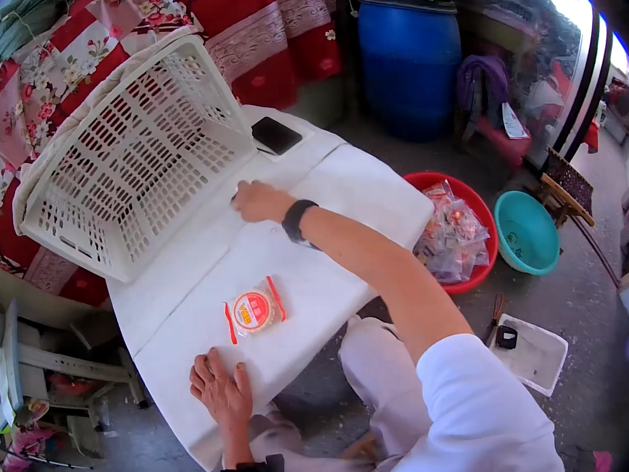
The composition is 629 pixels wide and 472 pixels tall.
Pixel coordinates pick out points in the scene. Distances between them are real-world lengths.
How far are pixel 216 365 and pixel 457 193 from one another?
0.95m

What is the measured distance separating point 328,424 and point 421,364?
70.9cm

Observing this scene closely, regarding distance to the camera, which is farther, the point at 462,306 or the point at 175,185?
the point at 462,306

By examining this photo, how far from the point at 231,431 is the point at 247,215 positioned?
360 mm

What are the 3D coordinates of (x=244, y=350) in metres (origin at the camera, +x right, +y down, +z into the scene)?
(-0.116, 0.194, 0.390)

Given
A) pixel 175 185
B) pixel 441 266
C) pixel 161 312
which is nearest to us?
pixel 161 312

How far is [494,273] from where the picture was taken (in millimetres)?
854

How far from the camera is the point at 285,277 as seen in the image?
44.4 centimetres

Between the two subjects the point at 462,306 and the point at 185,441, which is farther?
the point at 462,306

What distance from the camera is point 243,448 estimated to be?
277 millimetres

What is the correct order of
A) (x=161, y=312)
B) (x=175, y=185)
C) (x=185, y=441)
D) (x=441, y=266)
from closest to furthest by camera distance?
(x=185, y=441) < (x=161, y=312) < (x=175, y=185) < (x=441, y=266)

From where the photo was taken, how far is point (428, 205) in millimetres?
449

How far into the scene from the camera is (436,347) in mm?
185

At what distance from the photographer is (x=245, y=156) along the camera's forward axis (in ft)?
1.93

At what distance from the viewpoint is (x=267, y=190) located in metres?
0.43

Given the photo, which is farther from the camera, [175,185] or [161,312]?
[175,185]

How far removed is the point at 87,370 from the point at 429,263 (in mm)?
1367

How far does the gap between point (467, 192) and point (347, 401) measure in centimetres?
85.4

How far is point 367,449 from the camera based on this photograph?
0.60 meters

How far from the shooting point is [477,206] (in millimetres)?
805

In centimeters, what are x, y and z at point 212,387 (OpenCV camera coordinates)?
(-16.5, 24.9, 34.3)

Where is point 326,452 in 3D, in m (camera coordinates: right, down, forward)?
(0.059, 0.717, 0.627)

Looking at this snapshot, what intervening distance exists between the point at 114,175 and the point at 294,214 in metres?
0.59
